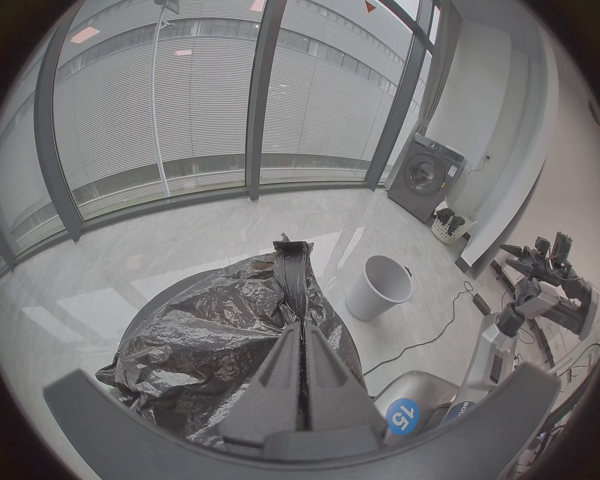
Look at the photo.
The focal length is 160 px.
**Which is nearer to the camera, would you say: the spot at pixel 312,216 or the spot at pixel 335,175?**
The spot at pixel 312,216.

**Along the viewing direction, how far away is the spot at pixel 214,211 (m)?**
1.06m.

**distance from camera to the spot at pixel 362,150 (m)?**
1.58m.

